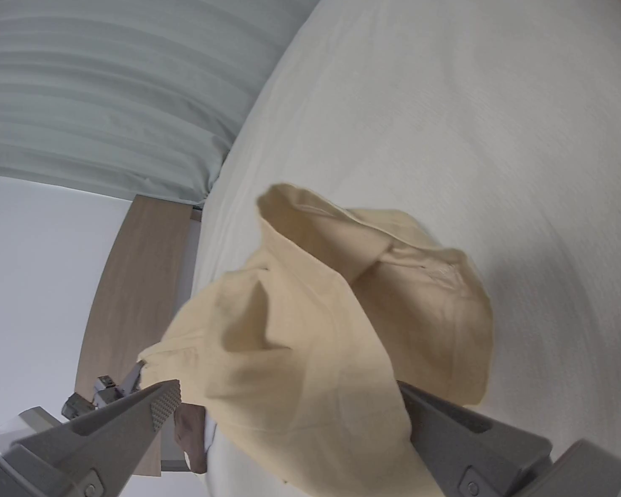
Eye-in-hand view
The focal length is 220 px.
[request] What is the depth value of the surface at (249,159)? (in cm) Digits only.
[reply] 63.1
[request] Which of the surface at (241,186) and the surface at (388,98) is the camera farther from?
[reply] surface at (241,186)
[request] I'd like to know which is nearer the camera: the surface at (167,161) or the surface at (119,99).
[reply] surface at (119,99)
